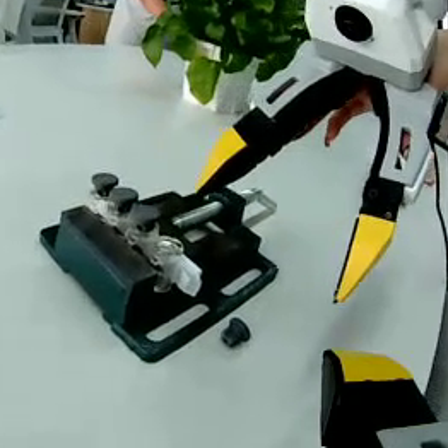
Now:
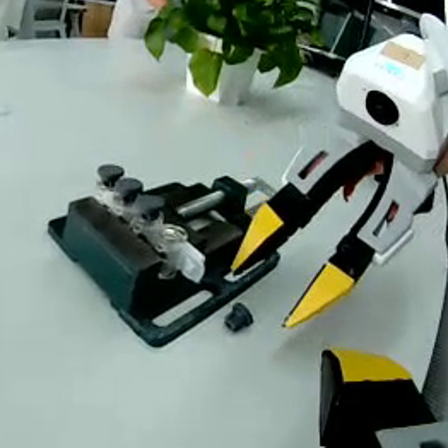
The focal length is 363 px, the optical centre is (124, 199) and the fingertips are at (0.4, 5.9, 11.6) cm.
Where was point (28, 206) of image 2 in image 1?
[22, 209]
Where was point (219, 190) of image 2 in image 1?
[216, 201]
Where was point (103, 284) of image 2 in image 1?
[96, 297]
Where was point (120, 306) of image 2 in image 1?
[113, 320]
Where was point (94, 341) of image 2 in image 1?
[88, 353]
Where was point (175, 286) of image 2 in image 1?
[170, 300]
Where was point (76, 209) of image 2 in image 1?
[68, 218]
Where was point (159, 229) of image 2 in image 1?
[155, 241]
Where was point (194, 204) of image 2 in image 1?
[190, 215]
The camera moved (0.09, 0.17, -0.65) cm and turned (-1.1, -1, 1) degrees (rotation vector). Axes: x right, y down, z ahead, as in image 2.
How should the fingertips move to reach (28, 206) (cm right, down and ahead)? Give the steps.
In image 1: (22, 209)
Lens distortion: small
Without the rotation = (22, 209) rotated by (1.1, 1, -1) degrees = (29, 204)
Parallax in y = 204 − 206 = -2 px, too small to triangulate
Estimated depth ≈ 32.1 cm
Right of the camera ≈ -8.8 cm
Down from the camera ≈ 0.6 cm
From the fingertips = (right, down, depth) − fingertips = (-8.8, 0.6, 32.1) − (0.4, 5.9, 11.6) = (-9.2, -5.3, 20.5) cm
Would the fingertips close on that exact spot? no
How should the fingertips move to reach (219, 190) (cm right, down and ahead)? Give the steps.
In image 1: (216, 201)
Lens distortion: small
Without the rotation = (216, 201) rotated by (1.1, 1, -1) degrees = (223, 192)
Parallax in x = 223 − 219 = 4 px, too small to triangulate
Estimated depth ≈ 31.2 cm
Right of the camera = (x − centre x) × depth / focal length = (219 − 124) × 31.2 / 363 = 8.2 cm
Down from the camera = (y − centre y) × depth / focal length = (190 − 199) × 31.2 / 363 = -0.8 cm
From the fingertips = (right, down, depth) − fingertips = (8.2, -0.8, 31.2) − (0.4, 5.9, 11.6) = (7.8, -6.7, 19.6) cm
Would the fingertips close on that exact spot? no
